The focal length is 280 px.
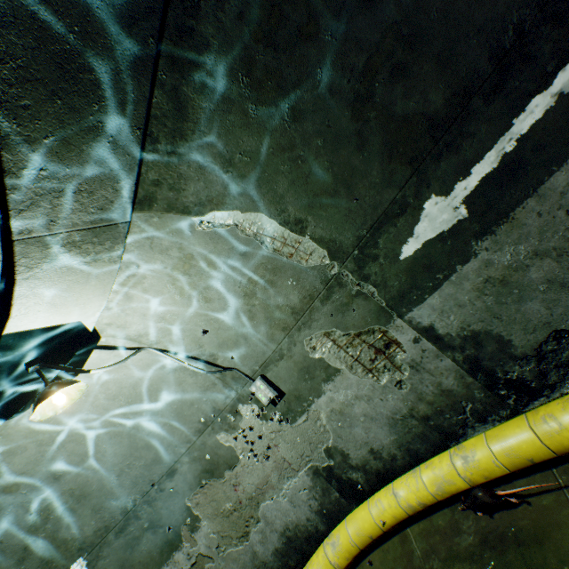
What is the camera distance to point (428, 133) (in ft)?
8.49

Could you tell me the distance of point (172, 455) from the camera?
4.59 m

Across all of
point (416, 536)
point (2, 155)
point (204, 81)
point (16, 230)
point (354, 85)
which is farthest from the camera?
point (416, 536)

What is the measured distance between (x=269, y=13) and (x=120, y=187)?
165 cm

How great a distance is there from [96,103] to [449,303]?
3.49 m

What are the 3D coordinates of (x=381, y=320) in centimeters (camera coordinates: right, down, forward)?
(122, 45, 356)

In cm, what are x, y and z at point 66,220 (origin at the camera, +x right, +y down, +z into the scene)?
(-158, -46, 206)

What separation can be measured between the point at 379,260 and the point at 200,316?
99.2 inches

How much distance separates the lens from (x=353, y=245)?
3334 millimetres

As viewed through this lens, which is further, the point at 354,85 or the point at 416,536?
the point at 416,536

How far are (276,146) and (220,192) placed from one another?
712mm

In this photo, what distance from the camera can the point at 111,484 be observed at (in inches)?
168

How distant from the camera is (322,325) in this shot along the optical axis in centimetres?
398

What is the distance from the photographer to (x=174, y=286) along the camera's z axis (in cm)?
356

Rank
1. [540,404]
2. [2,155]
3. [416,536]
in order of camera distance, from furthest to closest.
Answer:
1. [416,536]
2. [540,404]
3. [2,155]

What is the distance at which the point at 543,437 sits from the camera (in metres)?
2.63

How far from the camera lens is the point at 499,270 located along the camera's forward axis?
2.77 m

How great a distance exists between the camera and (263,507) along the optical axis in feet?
14.8

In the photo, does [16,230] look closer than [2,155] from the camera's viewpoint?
No

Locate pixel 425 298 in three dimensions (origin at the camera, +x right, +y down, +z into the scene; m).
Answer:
(1.59, 0.16, 3.21)

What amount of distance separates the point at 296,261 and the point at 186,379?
8.60ft

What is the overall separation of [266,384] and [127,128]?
12.0ft

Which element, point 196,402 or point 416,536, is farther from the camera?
point 196,402
